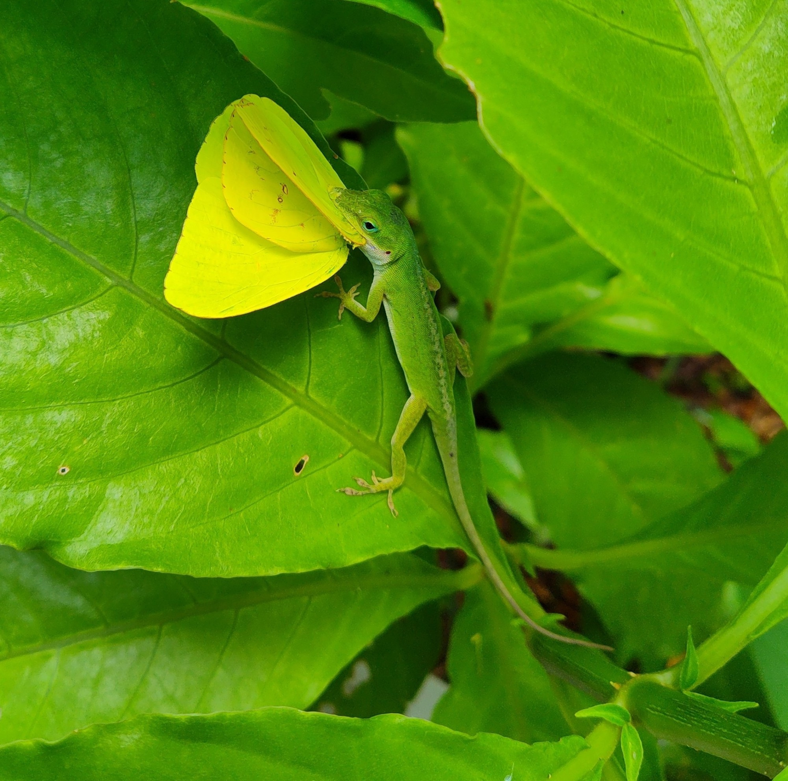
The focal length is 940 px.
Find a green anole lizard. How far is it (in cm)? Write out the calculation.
Pixel: (418, 358)
Endpoints: (361, 191), (535, 629)
Size in the image = sqrt((535 - 361)^2 + (629 - 191)^2) = 471 px
True size: about 9.0 cm
Distance = focal length * true size / size in the image = 940 * 9.0 / 471 = 18.0 cm
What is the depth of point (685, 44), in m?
0.128
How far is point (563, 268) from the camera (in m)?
0.210
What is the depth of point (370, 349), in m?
0.158
